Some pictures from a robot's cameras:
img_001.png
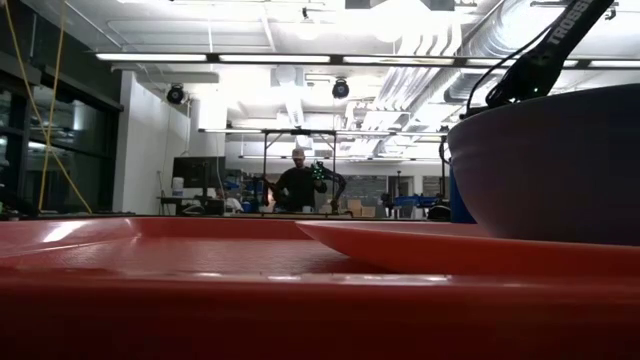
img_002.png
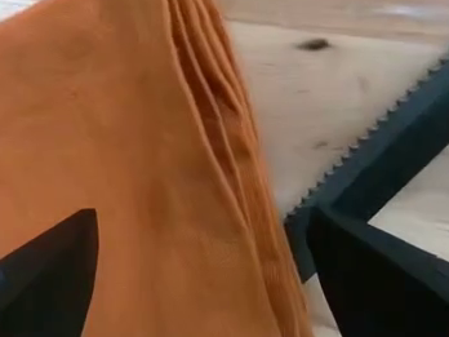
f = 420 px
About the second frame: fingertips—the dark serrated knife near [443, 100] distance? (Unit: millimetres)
approx. 63 mm
